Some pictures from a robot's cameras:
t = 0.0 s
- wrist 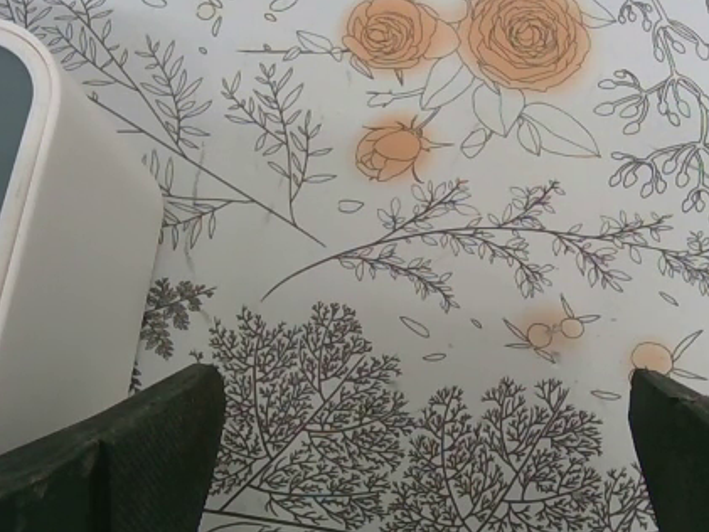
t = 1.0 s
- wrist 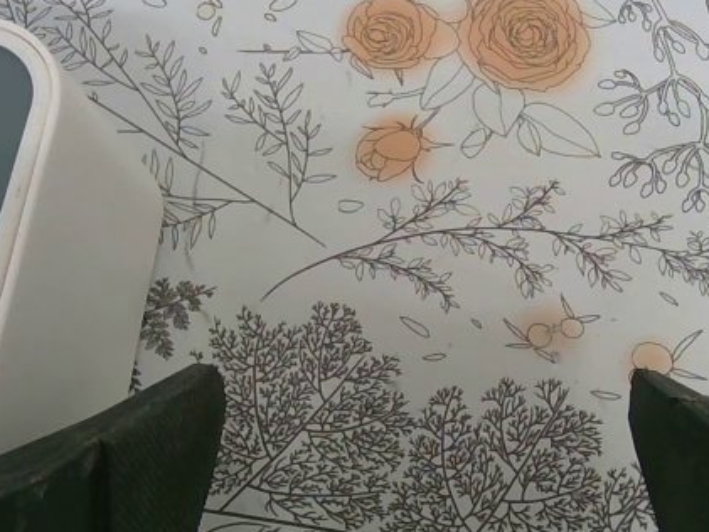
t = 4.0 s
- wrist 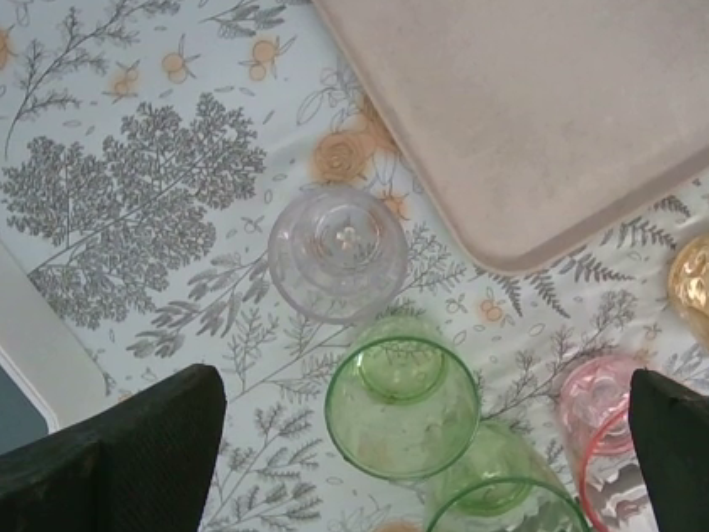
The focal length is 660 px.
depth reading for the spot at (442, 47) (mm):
347
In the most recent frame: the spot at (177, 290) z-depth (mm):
385
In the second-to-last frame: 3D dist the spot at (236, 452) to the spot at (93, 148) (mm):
80
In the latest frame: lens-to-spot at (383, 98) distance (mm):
354
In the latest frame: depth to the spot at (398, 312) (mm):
378
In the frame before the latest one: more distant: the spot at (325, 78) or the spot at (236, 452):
spot at (325, 78)
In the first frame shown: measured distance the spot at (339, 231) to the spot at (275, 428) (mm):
56
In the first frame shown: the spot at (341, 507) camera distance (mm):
164
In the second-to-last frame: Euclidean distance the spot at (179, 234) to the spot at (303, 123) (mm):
48
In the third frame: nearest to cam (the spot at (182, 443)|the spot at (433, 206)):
spot at (182, 443)
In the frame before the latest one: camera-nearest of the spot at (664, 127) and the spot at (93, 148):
spot at (93, 148)
